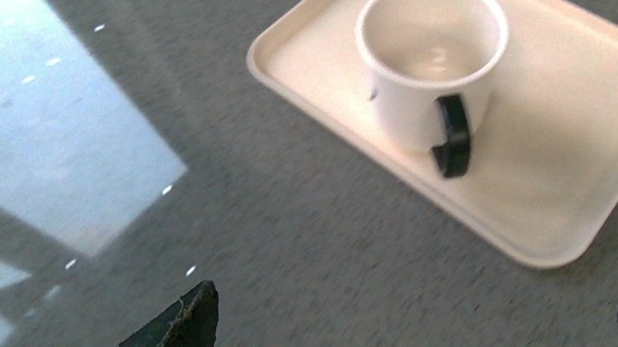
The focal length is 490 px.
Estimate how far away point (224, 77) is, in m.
0.409
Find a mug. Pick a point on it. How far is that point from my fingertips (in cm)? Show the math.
Where the fingertips would meet: at (417, 297), depth: about 10.0 cm
Mug: at (431, 32), depth: about 35.6 cm
Forward = object depth - fingertip depth = 35.6 - 10.0 = 25.6 cm
Right of the fingertips: about 3.1 cm
Down from the fingertips: about -13.8 cm
Total distance = sqrt(forward^2 + right^2 + down^2) = sqrt(25.6^2 + 3.1^2 + (-13.8)^2) = 29.2 cm
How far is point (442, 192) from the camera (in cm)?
34.7
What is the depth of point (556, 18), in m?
0.428
